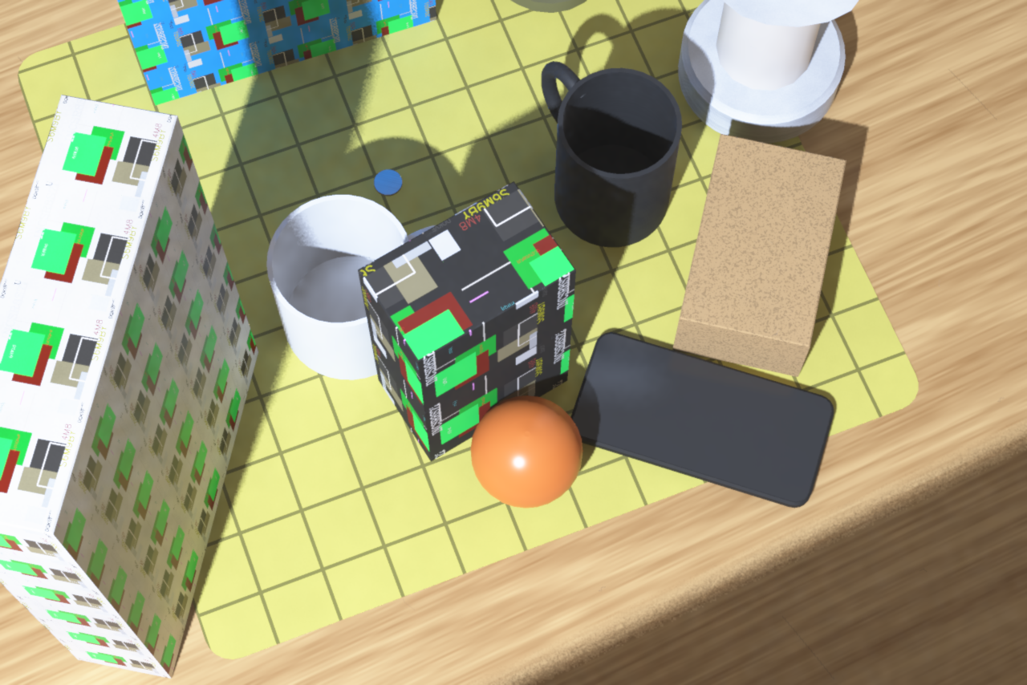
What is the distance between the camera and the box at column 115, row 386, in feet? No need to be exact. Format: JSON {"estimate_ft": 3}
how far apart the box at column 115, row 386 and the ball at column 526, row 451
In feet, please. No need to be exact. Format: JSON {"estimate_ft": 1}
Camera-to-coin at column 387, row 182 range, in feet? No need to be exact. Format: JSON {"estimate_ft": 4}
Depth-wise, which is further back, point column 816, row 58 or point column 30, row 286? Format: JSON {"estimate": "point column 816, row 58"}
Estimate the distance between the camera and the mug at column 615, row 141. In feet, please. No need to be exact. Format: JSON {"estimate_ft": 4}
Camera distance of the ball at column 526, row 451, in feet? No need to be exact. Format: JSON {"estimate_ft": 4}
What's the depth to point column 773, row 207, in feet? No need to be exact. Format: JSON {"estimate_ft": 4}
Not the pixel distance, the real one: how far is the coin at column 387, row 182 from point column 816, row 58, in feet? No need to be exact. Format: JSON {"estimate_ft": 1}
